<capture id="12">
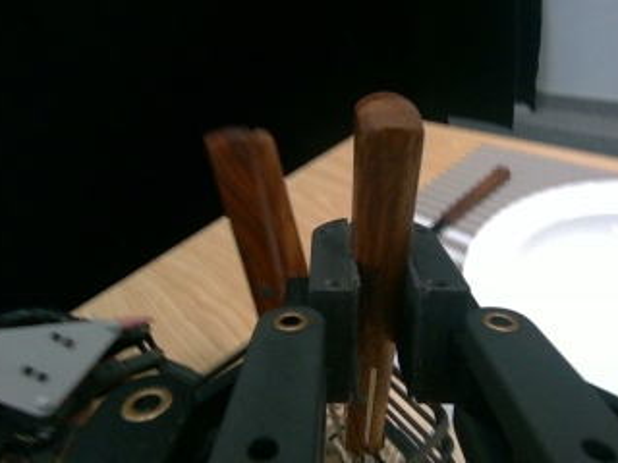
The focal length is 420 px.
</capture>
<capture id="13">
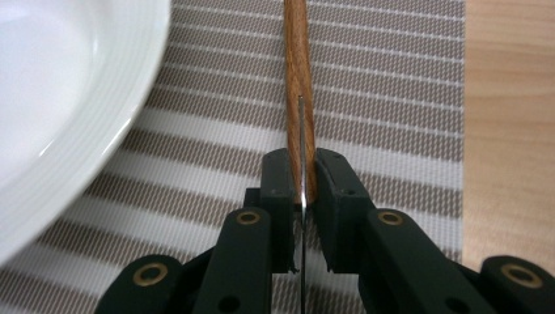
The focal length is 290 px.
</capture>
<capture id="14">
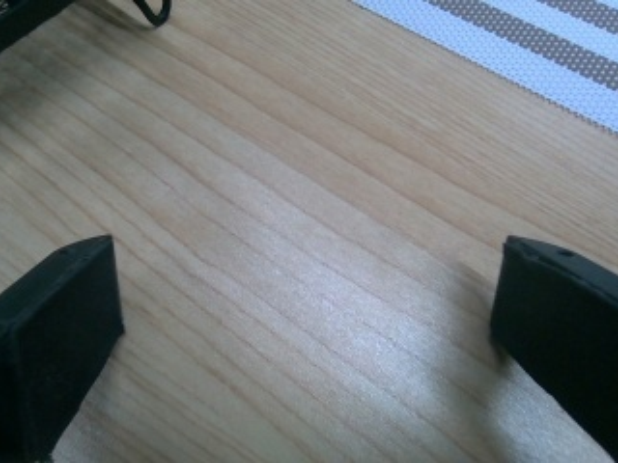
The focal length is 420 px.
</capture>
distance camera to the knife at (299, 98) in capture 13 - 3.8 inches
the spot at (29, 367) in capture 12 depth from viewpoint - 8.7 inches
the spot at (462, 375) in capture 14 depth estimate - 4.1 inches
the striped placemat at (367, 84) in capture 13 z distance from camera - 5.1 inches
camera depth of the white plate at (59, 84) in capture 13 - 5.3 inches
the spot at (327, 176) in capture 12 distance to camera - 22.4 inches
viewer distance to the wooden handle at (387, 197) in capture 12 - 3.0 inches
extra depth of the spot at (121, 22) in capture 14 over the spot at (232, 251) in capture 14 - 1.1 inches
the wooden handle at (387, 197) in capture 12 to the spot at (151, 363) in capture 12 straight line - 10.9 inches
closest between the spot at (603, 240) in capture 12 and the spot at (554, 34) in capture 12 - the spot at (603, 240) in capture 12
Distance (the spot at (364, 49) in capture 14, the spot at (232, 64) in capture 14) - 1.7 inches
